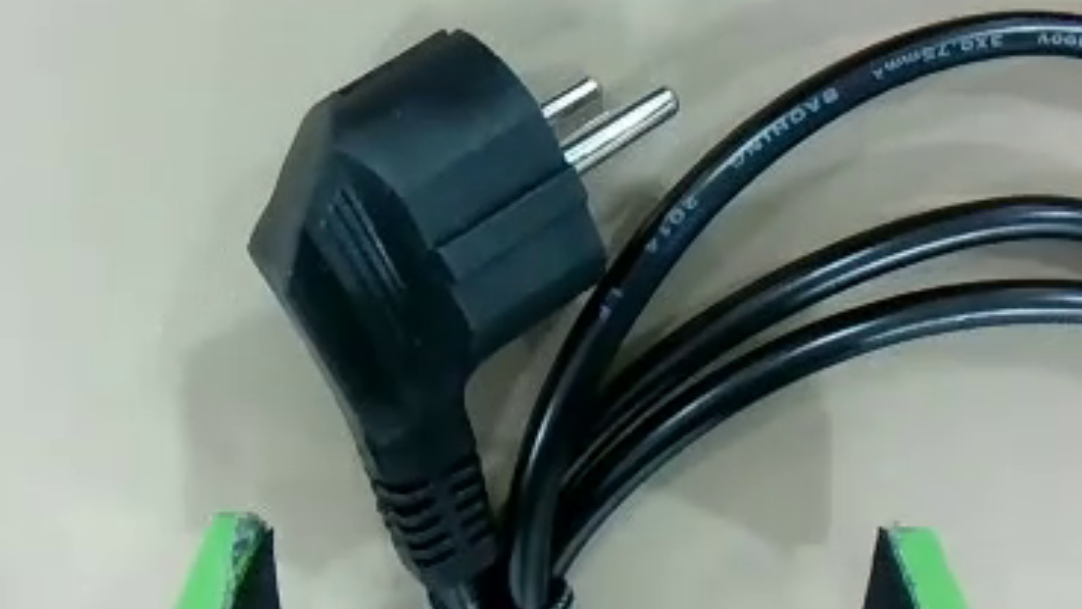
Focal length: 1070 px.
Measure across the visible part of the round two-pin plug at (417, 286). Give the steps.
Actual span ≈ 3.6 cm
Endpoints: (260, 223), (528, 331)
Apparent span = √((528 − 260)² + (331 − 223)²) = 289 px
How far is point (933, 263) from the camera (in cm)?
15.3
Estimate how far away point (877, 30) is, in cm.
14.8
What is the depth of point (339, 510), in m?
0.160
